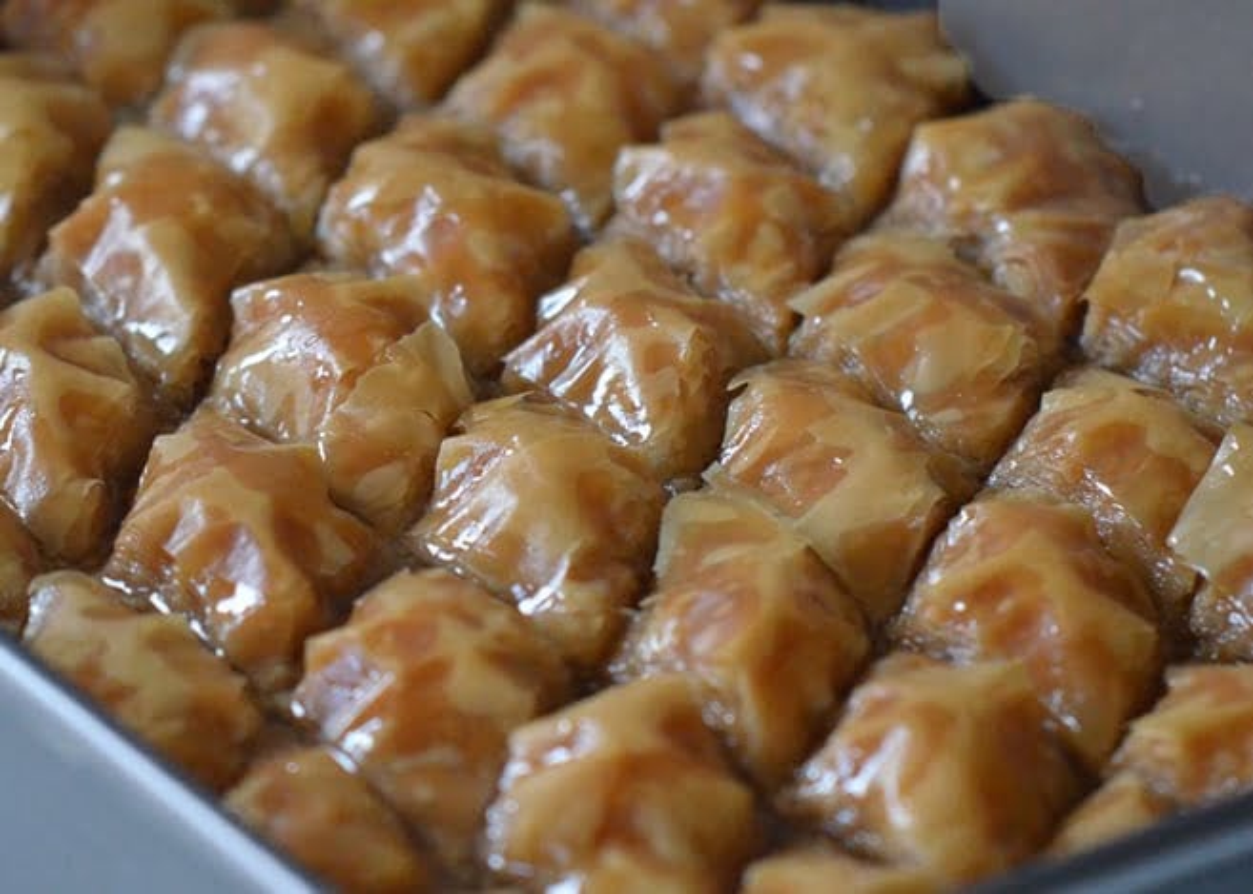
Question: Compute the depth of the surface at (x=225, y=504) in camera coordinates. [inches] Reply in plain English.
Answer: From the lens, the surface at (x=225, y=504) is about 16.2 in away.

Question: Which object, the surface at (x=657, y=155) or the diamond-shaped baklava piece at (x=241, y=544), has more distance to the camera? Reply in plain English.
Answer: From the camera's viewpoint, the farther of the surface at (x=657, y=155) and the diamond-shaped baklava piece at (x=241, y=544) is the surface at (x=657, y=155).

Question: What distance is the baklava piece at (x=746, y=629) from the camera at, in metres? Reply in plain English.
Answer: The camera is separated from the baklava piece at (x=746, y=629) by 0.393 m.

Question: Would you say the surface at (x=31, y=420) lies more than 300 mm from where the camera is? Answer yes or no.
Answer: yes

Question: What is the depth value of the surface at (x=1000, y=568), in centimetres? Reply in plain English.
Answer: The distance between the lens and the surface at (x=1000, y=568) is 40.5 cm.

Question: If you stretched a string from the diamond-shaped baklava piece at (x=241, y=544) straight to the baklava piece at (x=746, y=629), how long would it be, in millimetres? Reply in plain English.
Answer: A straight line from the diamond-shaped baklava piece at (x=241, y=544) to the baklava piece at (x=746, y=629) would be 73 mm long.

